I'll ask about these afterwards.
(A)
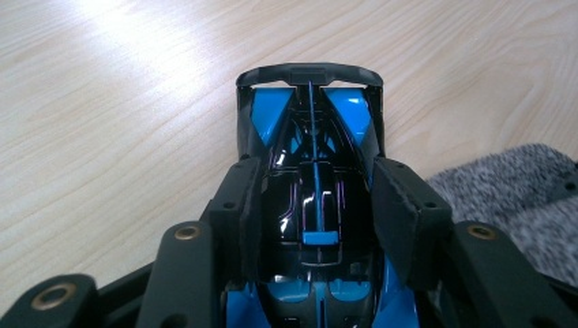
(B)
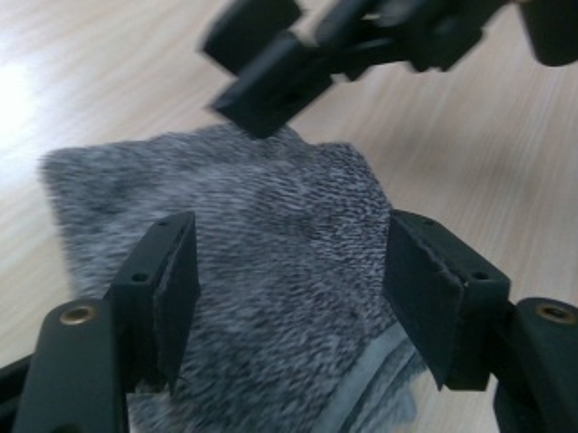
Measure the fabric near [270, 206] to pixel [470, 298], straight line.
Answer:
9.2 cm.
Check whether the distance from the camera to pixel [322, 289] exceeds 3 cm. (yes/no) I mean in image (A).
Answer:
Yes.
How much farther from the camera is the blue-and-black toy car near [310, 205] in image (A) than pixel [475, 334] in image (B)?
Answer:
2.0 cm.
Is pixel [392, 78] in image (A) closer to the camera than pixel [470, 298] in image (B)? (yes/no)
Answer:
No.
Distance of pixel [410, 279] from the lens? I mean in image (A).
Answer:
7.2 cm.
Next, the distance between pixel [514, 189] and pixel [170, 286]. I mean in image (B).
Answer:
18.8 cm.
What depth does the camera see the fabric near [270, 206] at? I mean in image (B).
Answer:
15.1 cm.
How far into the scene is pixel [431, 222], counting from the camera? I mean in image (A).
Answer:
6.7 cm.
